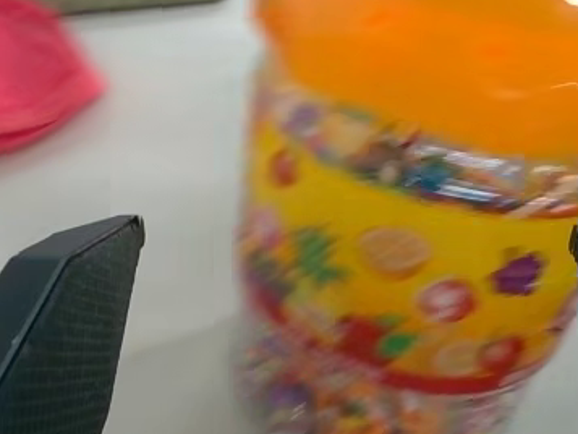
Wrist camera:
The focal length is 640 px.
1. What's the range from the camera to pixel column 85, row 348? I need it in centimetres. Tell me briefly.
Estimated at 7.8 cm.
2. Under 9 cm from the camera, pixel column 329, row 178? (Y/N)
N.
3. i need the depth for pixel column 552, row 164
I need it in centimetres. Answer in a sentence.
Its depth is about 13.0 cm.
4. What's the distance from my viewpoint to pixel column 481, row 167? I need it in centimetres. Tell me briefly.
13.0 cm or so.
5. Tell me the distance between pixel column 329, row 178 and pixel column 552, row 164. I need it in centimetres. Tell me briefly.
4.8 cm or so.
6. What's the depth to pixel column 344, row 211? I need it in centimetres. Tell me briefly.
14.7 cm, roughly.
